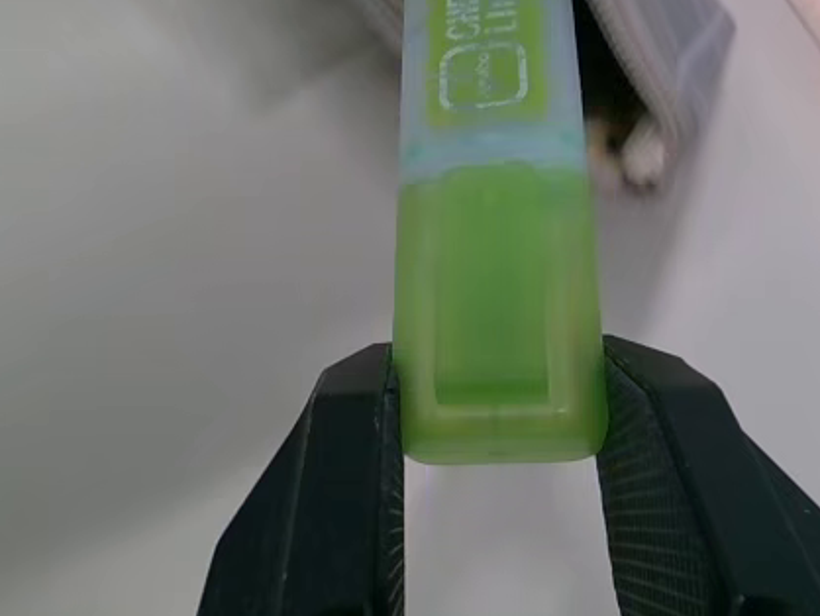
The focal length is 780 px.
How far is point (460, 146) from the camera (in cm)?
10.3
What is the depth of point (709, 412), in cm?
7.3
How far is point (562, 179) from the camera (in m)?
0.10
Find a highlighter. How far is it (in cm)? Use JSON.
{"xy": [499, 193], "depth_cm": 9.9}
